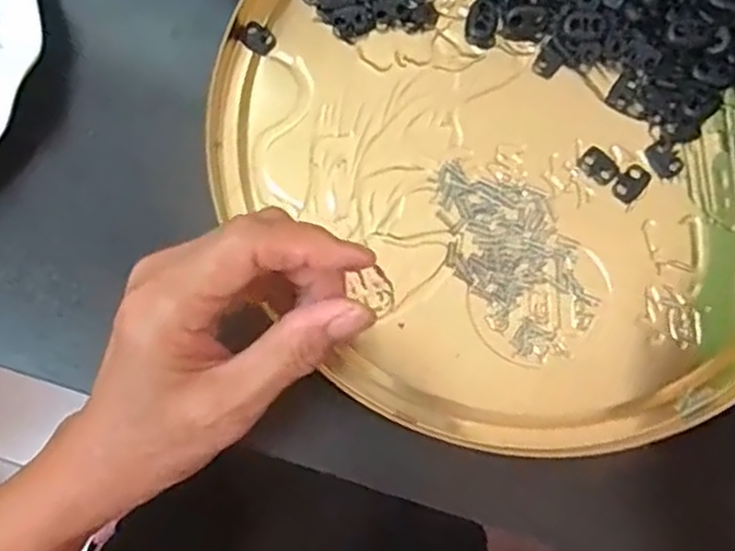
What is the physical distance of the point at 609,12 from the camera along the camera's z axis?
359mm

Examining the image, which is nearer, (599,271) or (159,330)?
(159,330)

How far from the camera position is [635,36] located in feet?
1.18

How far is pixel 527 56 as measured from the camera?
14.53 inches

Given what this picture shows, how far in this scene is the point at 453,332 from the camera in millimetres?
345

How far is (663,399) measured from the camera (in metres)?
0.34

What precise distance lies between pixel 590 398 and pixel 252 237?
0.589 ft

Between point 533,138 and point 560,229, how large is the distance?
0.05 meters

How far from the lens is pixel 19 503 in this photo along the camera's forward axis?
288 millimetres

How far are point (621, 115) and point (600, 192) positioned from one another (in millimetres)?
40

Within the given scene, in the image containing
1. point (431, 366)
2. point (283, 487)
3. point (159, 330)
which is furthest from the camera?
point (283, 487)

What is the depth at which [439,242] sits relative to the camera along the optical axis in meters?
0.35

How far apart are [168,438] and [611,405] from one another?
0.19 meters

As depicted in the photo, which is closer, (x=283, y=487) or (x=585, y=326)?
(x=585, y=326)

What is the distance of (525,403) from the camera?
34.1 cm

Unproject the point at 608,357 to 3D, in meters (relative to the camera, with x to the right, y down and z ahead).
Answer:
(0.109, 0.037, 0.342)

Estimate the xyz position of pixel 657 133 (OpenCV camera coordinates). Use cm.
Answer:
(13.9, -6.8, 36.0)

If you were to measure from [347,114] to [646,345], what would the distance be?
0.18 meters

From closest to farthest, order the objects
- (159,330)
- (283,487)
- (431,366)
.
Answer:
(159,330) → (431,366) → (283,487)

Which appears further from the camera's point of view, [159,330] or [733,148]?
[733,148]

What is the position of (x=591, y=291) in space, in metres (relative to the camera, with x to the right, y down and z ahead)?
(0.103, 0.007, 0.347)

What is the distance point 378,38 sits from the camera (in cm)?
37.1

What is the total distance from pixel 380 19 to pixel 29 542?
27.9cm
